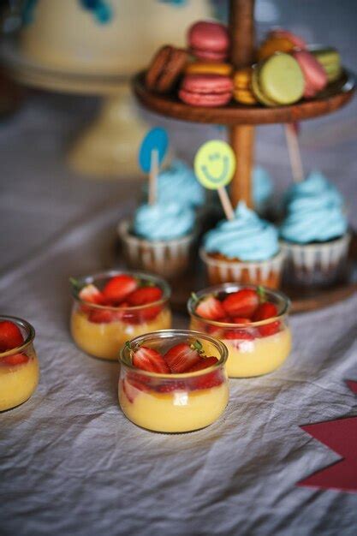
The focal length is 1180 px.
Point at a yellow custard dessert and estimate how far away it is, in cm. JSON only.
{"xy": [175, 408], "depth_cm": 80.5}
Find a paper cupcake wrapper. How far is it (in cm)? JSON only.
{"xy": [244, 270], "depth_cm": 97.5}
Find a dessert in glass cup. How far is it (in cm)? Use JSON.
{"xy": [173, 380], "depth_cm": 79.7}
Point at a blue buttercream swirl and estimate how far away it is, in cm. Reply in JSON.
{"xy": [243, 237], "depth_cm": 97.4}
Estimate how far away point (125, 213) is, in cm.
122.3
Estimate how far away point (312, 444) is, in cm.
81.8
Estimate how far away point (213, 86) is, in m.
0.936
